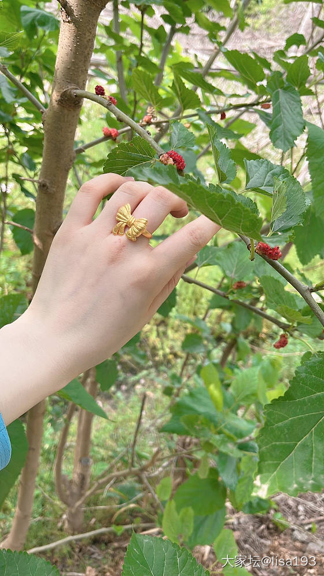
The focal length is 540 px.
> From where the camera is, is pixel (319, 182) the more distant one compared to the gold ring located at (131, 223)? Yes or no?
Yes
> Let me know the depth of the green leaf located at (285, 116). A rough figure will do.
39 cm
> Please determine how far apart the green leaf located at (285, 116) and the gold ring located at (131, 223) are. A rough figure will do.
17 cm
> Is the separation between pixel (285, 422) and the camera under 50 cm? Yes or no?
Yes
